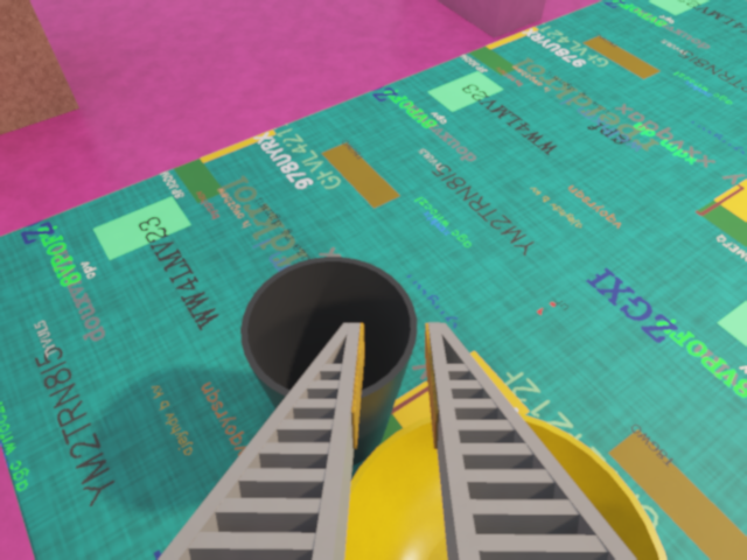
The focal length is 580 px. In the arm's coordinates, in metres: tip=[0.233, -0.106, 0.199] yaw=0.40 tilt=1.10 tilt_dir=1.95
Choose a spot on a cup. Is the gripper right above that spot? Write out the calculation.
Cup: at (313, 317)
Spot straight below the gripper: (380, 553)
Gap right in the picture: about -0.036 m
Gap up in the picture: about 0.102 m
Picture right, in the arm's axes = (cos(yaw), sin(yaw)) = (cos(0.40), sin(0.40)) = (0.921, 0.389)
Picture up, in the arm's axes = (-sin(yaw), cos(yaw)) = (-0.389, 0.921)
Move = gap right * picture right + gap up * picture up = -0.036 * (0.921, 0.389) + 0.102 * (-0.389, 0.921) = (-0.073, 0.080) m
New position = tip + move = (0.233, -0.106) + (-0.073, 0.080) = (0.160, -0.026) m
Distance to move = sqrt((-0.073)^2 + 0.080^2) = 0.108 m
Lined up (within 0.02 m)? 0.108 >= 0.02, so no
